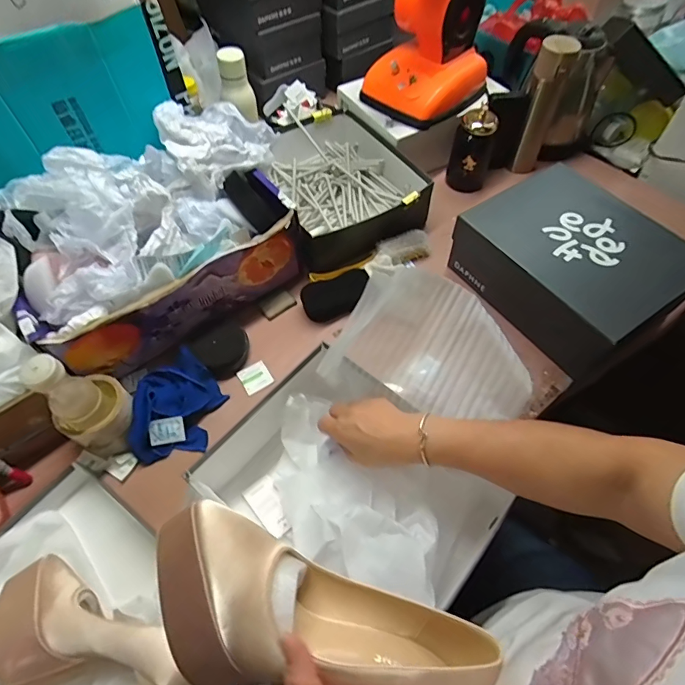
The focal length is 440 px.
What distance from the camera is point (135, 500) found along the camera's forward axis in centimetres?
58.5

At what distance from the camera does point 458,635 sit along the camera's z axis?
0.307m

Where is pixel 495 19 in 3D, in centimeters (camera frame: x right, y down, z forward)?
(32.5, -68.6, 92.5)

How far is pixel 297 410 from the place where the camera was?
1.862 ft

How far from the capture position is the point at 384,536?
43.1 cm

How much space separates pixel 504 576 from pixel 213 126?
761mm

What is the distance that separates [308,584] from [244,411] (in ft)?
1.097

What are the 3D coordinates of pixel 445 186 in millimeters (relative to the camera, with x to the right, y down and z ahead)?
(217, -329, 918)

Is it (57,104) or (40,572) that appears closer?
(40,572)

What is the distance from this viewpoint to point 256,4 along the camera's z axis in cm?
84.4

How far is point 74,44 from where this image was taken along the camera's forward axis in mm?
586

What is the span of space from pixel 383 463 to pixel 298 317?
33.3 cm

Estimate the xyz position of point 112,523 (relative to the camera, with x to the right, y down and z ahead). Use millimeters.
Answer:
(-305, 239, 575)

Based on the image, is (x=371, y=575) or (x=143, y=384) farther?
(x=143, y=384)

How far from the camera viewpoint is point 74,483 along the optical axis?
568mm

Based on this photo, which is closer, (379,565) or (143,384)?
(379,565)

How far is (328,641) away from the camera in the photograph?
320 millimetres

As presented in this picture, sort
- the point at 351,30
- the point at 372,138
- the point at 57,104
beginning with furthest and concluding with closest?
the point at 351,30 → the point at 372,138 → the point at 57,104

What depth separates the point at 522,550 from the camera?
55.6 cm

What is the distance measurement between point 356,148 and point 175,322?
0.541m

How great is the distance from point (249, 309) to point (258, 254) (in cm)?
10.9

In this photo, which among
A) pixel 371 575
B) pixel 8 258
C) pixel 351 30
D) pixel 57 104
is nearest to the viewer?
pixel 371 575

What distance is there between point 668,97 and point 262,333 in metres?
0.902
